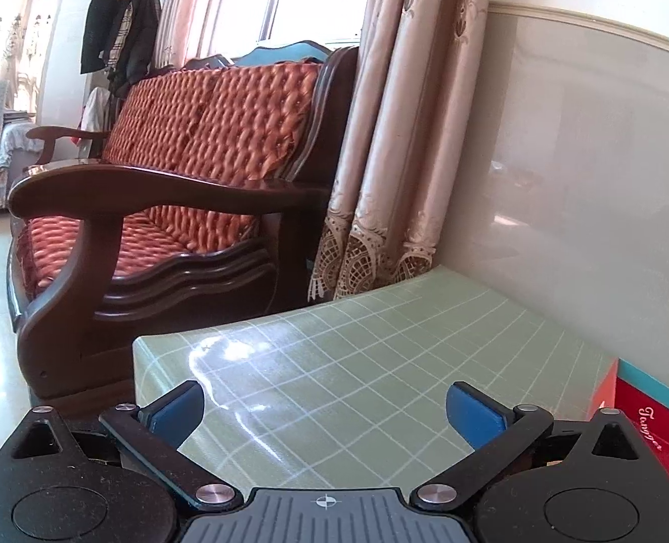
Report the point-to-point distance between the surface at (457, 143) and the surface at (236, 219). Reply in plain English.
Taking depth into account, the surface at (457, 143) and the surface at (236, 219) are 472 millimetres apart.

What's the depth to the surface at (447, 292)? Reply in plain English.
The surface at (447, 292) lies at roughly 540 millimetres from the camera.

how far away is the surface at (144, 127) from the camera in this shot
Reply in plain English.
Looking through the camera, the surface at (144, 127) is about 1304 millimetres away.

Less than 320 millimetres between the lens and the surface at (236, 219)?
No.

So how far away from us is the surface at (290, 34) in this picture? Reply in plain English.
The z-distance from the camera to the surface at (290, 34) is 1126 millimetres.

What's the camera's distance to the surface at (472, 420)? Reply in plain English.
The camera sees the surface at (472, 420) at a depth of 111 millimetres.

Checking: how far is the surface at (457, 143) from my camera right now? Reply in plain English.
The distance between the lens and the surface at (457, 143) is 614 millimetres.

